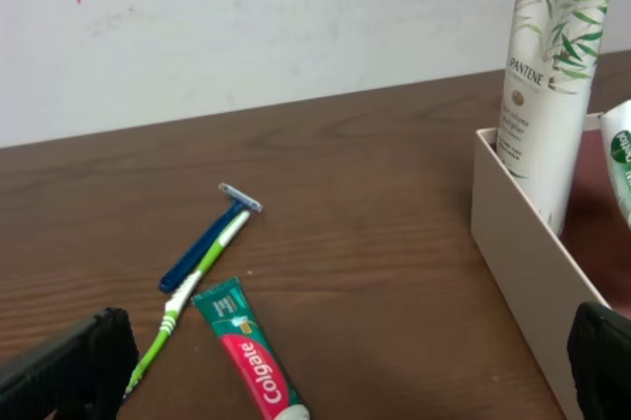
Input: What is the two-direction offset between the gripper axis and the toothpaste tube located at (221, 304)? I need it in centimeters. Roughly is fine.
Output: 8 cm to the left, 15 cm down
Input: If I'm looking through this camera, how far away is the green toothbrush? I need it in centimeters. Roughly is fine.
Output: 32 cm
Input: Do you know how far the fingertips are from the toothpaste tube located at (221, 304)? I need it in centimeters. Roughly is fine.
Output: 24 cm
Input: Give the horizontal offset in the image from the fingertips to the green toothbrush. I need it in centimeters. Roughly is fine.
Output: 11 cm to the left
